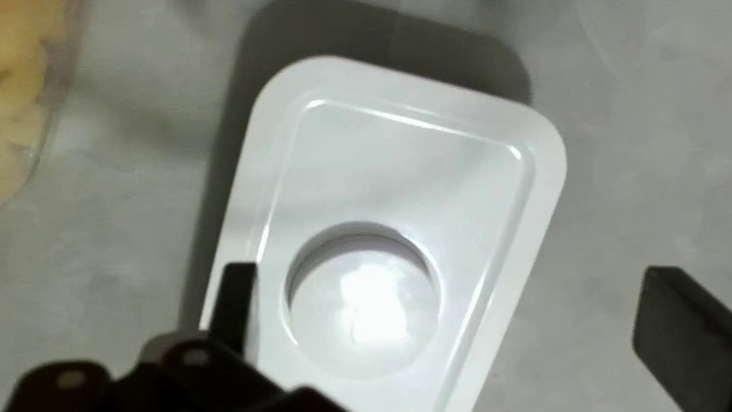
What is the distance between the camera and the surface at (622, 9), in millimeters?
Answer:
Around 245 mm.
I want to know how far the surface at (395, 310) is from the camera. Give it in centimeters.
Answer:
Around 25.1 cm.
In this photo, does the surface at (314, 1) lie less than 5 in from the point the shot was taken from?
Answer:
No.
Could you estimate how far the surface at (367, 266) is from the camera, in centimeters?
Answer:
Around 24.2 cm.
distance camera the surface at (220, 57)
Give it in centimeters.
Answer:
Around 23.9 cm.
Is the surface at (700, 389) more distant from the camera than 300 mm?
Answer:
No.
